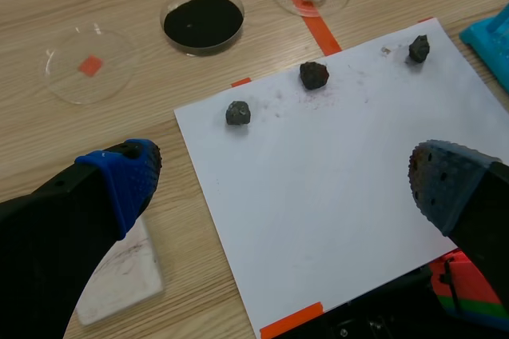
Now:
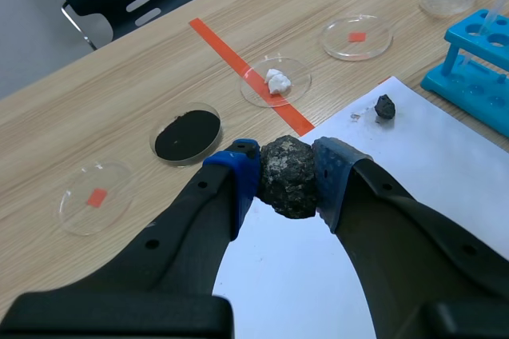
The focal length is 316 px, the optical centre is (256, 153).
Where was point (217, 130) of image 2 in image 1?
[239, 25]
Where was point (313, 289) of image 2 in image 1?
[307, 207]
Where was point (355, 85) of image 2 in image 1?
[394, 16]
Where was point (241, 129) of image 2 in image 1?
[263, 31]
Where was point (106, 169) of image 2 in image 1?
[105, 36]
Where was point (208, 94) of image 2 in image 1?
out of view
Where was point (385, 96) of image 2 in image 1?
[424, 37]
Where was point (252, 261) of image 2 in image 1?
[253, 169]
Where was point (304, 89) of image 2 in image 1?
[340, 6]
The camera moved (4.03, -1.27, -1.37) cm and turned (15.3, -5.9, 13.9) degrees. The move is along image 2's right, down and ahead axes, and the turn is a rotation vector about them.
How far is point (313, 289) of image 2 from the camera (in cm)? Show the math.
Match in image 1: (307, 207)
Lens distortion: small
Corrected for the turn = (307, 207) rotated by (-15.3, 5.9, -13.9) degrees = (370, 282)
Disparity in x = 370 - 313 = 57 px
Pixels from centre = 370 - 256 = 114 px
Depth = (focal length × move right - pixels from centre × move ahead) / disparity = (316 × 4.03 - 114 × (-1.37)) / 57 = (1273.48 - (-156.18)) / 57 = 1429.66 / 57 = 25.1 cm
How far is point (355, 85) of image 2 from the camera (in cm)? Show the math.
Match in image 1: (394, 16)
Lens distortion: small
Corrected for the turn = (394, 16) rotated by (-15.3, 5.9, -13.9) degrees = (394, 73)
Disparity in x = 394 - 355 = 39 px
Pixels from centre = 394 - 256 = 138 px
Depth = (focal length × move right - pixels from centre × move ahead) / disparity = (316 × 4.03 - 138 × (-1.37)) / 39 = (1273.48 - (-189.06)) / 39 = 1462.54 / 39 = 37.5 cm
